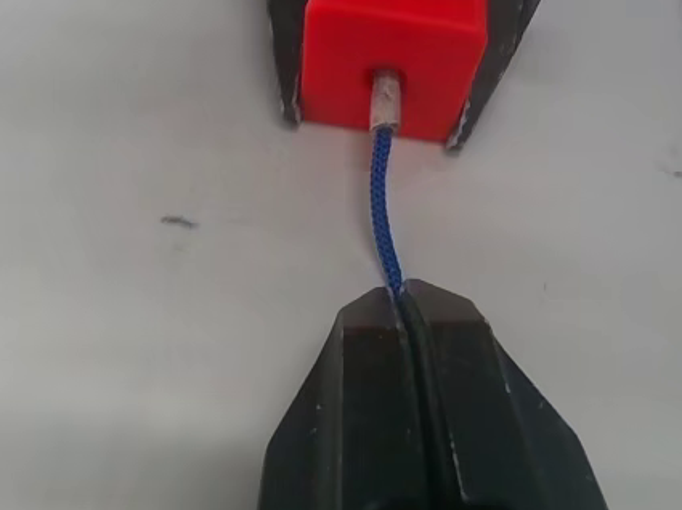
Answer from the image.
What's the z-distance of the spot at [384, 419] from the camera? In centimeters, please. Answer in a sentence.
Answer: That's 6.4 cm.
which is deeper the spot at [56, 412] or the spot at [416, 454]
Tell me briefly.
Answer: the spot at [56, 412]
distance from the spot at [324, 82] to the spot at [416, 454]? In centimeters, please. Tell me briefly.
Answer: Estimated: 7.4 cm.
Let me know whether the spot at [219, 372] is farther from the camera than 24 cm. (Y/N)
Answer: N
At what distance from the camera does the spot at [488, 270] appear? In centimeters, please. Answer in a sentence.
Answer: The depth is 11.3 cm.
What's the distance from my viewpoint to the spot at [357, 119]? In centimeters, please. Tell me briefly.
Answer: Somewhere near 12.1 cm.
Camera distance of the spot at [324, 82]? In centimeters, please. Tell me briefly.
Answer: 11.5 cm from the camera.
